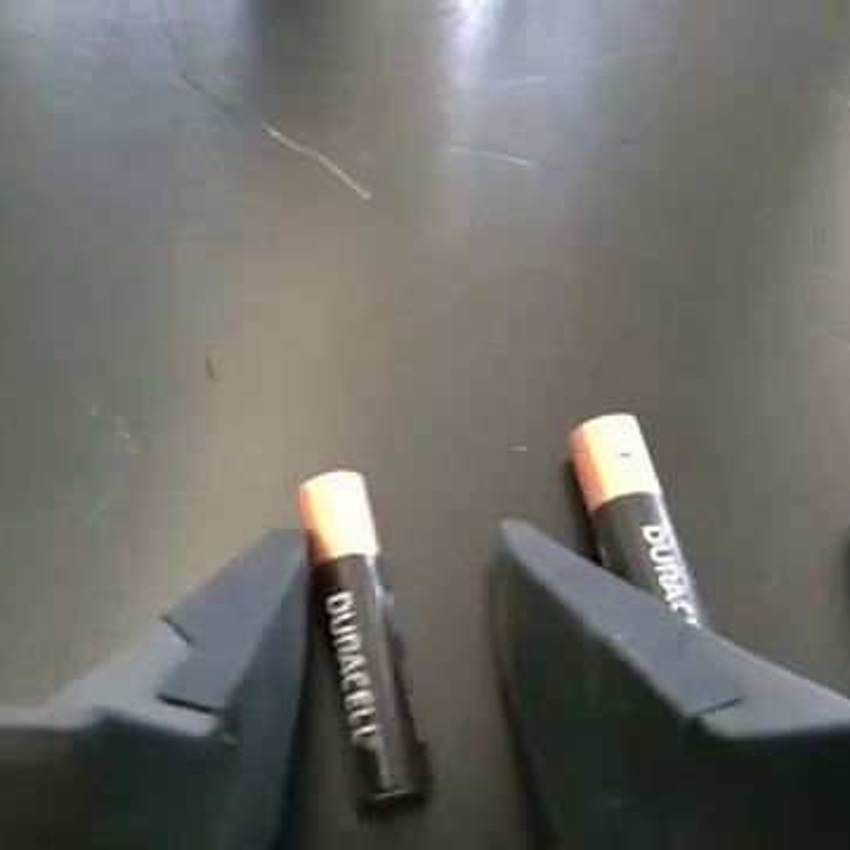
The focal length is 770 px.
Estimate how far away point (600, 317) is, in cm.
11.2
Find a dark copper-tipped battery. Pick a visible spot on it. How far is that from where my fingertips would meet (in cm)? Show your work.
Where the fingertips would meet: pixel (396, 567), depth ≈ 11.0 cm
Dark copper-tipped battery: pixel (355, 650), depth ≈ 8.6 cm
Forward = object depth − fingertip depth = 8.6 − 11.0 = -2.4 cm
Right of the fingertips ≈ -0.7 cm
Down from the fingertips ≈ 0.5 cm
Total distance = √(forward² + right² + down²) = √((-2.4)² + (-0.7)² + 0.5²) = 2.5 cm
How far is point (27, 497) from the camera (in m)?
0.11
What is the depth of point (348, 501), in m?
0.10
